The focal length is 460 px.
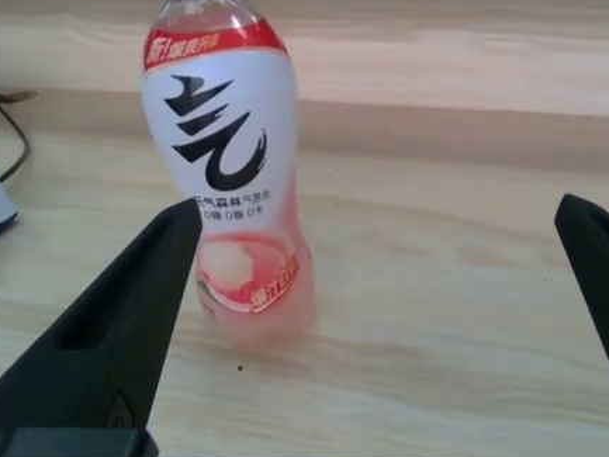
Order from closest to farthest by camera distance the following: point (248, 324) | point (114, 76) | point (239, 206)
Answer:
1. point (239, 206)
2. point (248, 324)
3. point (114, 76)

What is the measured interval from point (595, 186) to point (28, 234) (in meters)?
0.499

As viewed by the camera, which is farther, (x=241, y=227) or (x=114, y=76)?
(x=114, y=76)

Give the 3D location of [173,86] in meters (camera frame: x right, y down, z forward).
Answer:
(-0.048, -0.052, 0.174)

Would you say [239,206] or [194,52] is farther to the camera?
[239,206]

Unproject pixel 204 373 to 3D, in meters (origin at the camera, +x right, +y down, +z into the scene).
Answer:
(-0.059, 0.086, 0.279)

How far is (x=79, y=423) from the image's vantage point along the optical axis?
7.0 centimetres

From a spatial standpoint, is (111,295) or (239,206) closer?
(111,295)

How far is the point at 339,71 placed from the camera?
1.832ft

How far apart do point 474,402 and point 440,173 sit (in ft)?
0.778

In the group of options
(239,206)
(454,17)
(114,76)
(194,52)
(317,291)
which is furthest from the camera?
(114,76)

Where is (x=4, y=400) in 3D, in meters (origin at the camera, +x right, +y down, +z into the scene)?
(-0.044, 0.025, 0.071)

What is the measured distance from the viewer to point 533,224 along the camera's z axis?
1.181 feet

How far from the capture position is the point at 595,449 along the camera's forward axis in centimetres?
21.8

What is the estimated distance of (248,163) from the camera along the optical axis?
0.661 feet

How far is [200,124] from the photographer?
0.184 m

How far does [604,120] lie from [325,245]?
14.21 inches

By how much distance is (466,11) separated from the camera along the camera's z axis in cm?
47.4

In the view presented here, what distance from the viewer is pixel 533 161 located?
430 mm

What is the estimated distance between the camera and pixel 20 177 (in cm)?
50.1

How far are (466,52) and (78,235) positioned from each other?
430 mm

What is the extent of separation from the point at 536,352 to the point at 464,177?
195mm

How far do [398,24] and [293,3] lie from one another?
12.5 centimetres
